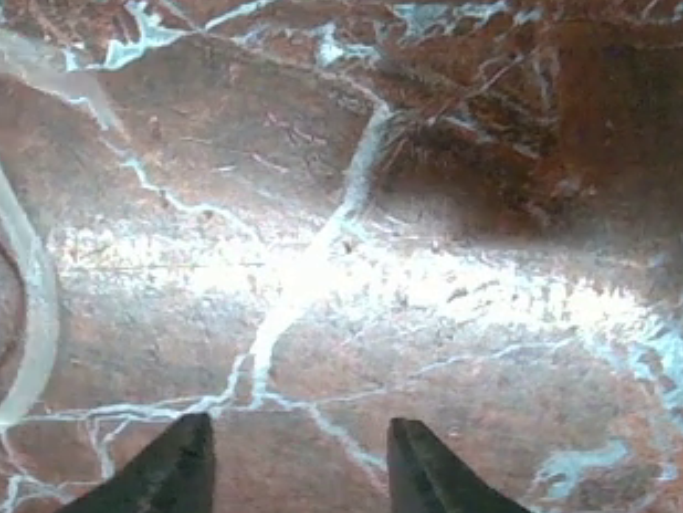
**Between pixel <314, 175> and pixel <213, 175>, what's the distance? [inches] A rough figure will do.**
1

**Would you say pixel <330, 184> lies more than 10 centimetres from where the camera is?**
yep

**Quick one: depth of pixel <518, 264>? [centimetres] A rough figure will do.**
18

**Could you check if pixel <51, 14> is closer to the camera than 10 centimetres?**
nope

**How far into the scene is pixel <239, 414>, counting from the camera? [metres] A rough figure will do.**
0.21

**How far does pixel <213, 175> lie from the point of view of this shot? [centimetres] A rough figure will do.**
19

